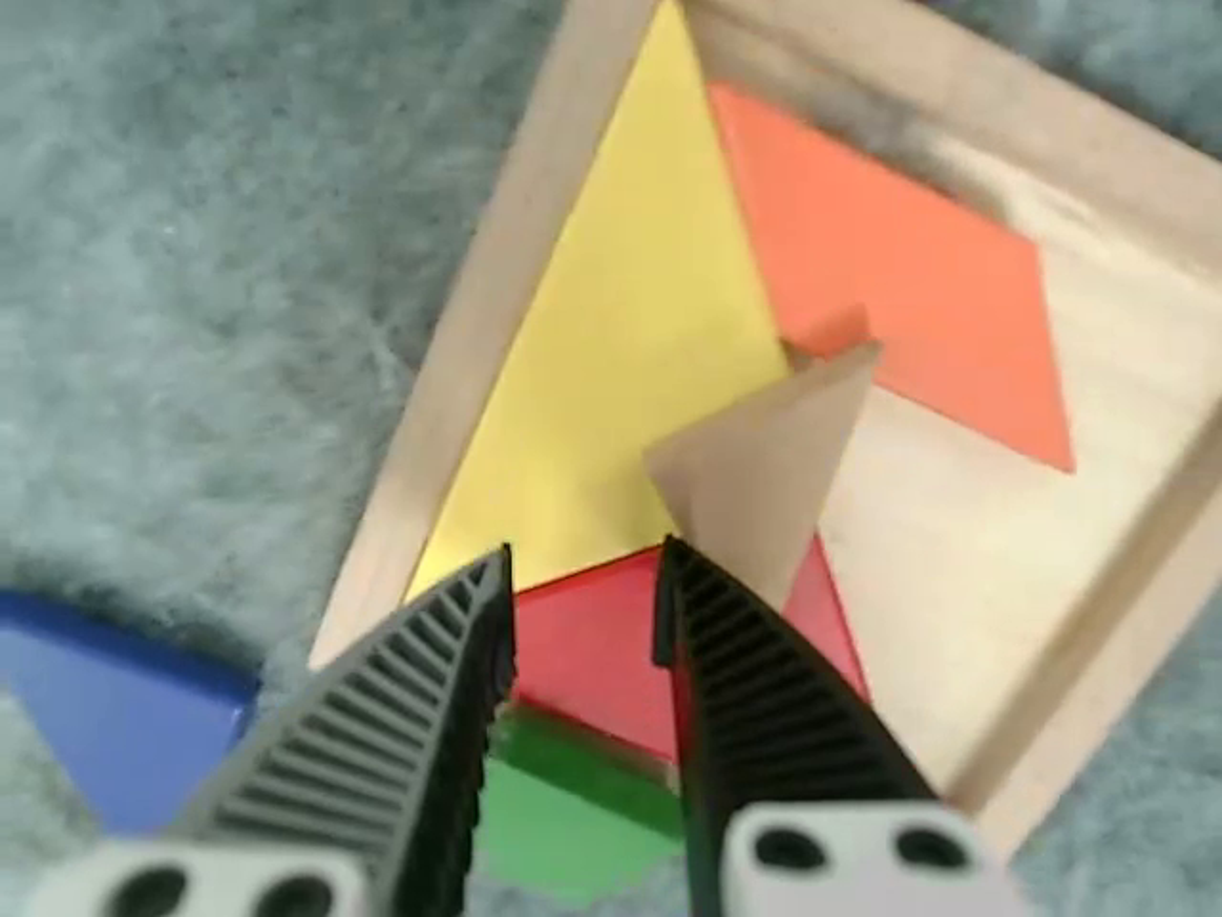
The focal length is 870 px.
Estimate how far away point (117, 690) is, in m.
0.13
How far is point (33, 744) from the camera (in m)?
0.14
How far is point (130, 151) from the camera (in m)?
0.11
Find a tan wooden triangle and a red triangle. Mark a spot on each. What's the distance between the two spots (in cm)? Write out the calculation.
Tan wooden triangle: pixel (766, 478), depth ≈ 10.8 cm
Red triangle: pixel (594, 650), depth ≈ 12.1 cm
Difference in the image plane ≈ 3.2 cm
Depth difference = 12.1 − 10.8 = 1.3 cm
Total distance = √(difference in the image plane² + depth difference²) = √(3.2² + 1.3²) = 3.5 cm
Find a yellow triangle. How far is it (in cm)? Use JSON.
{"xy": [611, 363], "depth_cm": 10.9}
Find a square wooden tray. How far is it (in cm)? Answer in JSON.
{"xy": [505, 251], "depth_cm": 10.7}
